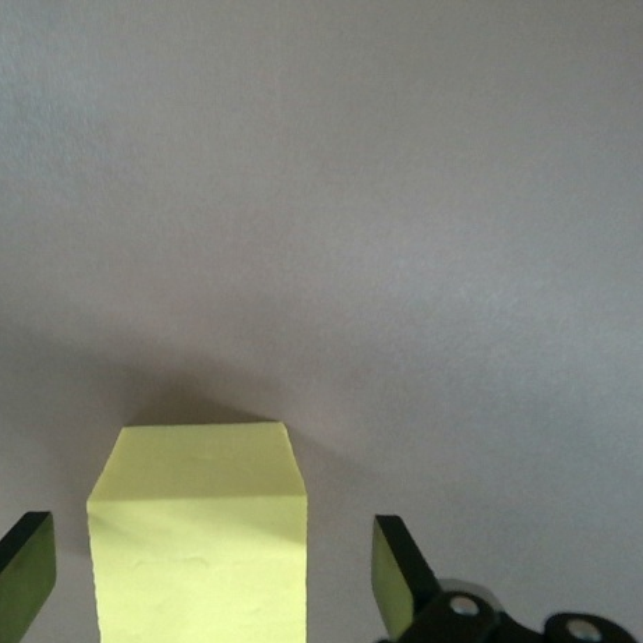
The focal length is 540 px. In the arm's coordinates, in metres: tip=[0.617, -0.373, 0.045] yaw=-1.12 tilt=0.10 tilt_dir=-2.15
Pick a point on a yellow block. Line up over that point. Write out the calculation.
Yellow block: pixel (197, 508)
Going straight down, the gripper lands at: (212, 545)
Offset right in the picture ≈ -0.004 m
Offset up in the picture ≈ 0.016 m
Picture right, in the arm's axes = (cos(yaw), sin(yaw)) = (cos(-1.12), sin(-1.12)) = (0.436, -0.900)
Picture up, in the arm's axes = (-sin(yaw), cos(yaw)) = (0.900, 0.436)
Move = offset right · picture right + offset up · picture up = -0.004 · (0.436, -0.900) + 0.016 · (0.900, 0.436) = (0.013, 0.011) m
New position = tip + move = (0.617, -0.373) + (0.013, 0.011) = (0.630, -0.362) m
Distance to move = √(0.013² + 0.011²) = 0.017 m
Lined up before moving (within 0.02 m)? 0.017 < 0.02, so yes
